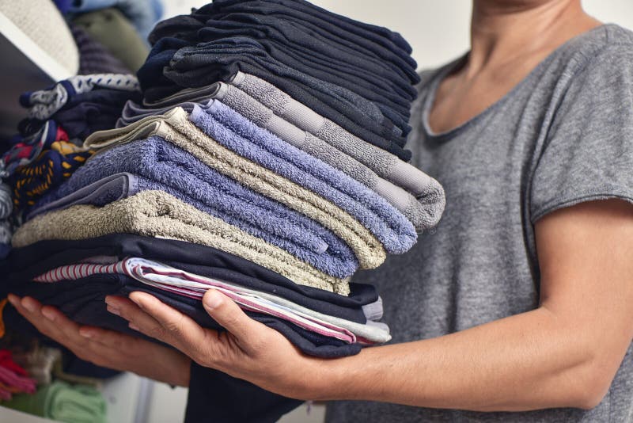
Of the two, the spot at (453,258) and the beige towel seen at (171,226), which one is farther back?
The spot at (453,258).

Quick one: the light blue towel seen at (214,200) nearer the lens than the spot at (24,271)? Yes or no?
Yes.

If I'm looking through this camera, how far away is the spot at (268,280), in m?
About 0.72 metres.

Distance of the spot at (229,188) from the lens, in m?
About 0.73 metres.

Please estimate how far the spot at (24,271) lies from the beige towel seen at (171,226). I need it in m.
About 0.23 metres.

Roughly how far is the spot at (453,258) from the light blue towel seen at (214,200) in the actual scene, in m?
About 0.33 metres.

